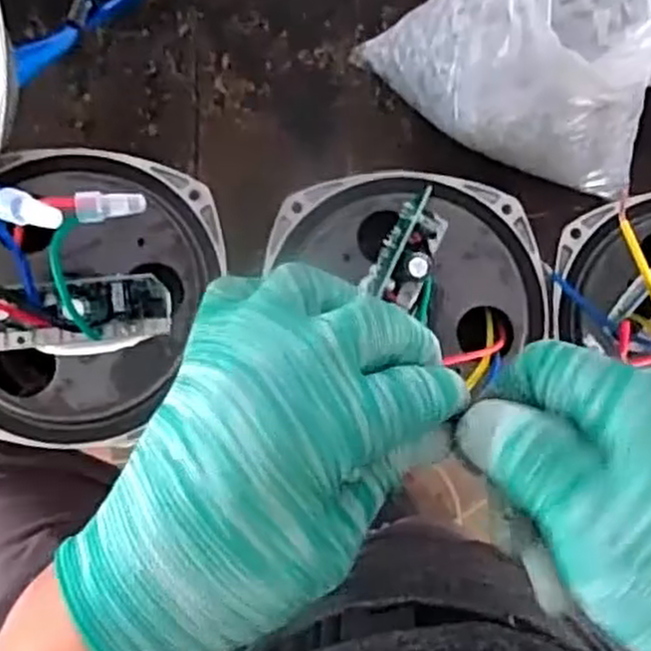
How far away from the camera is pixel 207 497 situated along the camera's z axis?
0.240 metres

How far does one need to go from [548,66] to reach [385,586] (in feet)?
1.032

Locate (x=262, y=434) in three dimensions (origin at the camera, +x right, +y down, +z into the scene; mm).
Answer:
(-19, 34, 236)

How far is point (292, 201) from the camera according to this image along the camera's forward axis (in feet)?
1.204

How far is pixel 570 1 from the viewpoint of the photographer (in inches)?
21.30

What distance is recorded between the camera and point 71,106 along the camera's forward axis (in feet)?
2.003

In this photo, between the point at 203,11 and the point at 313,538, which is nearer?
the point at 313,538

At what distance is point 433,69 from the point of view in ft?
1.805

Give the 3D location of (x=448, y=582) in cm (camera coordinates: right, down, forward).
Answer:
(6.6, 13.8, 40.3)

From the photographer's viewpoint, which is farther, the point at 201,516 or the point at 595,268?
the point at 595,268

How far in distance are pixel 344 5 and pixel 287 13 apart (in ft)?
0.151

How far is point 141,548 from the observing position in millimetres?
246

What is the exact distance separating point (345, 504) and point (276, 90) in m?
0.435

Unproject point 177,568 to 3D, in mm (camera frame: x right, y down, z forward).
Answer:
(-46, 76, 241)

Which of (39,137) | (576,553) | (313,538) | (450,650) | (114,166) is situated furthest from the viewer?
(39,137)

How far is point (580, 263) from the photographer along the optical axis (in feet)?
1.189

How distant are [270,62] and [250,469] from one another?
45.8 centimetres

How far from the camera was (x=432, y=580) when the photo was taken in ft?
1.332

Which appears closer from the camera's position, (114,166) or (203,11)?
(114,166)

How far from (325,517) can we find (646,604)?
0.104 m

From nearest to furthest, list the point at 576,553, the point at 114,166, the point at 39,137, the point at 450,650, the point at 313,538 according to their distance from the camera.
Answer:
the point at 576,553
the point at 313,538
the point at 450,650
the point at 114,166
the point at 39,137

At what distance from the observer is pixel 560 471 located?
0.229 m

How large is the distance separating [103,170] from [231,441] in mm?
180
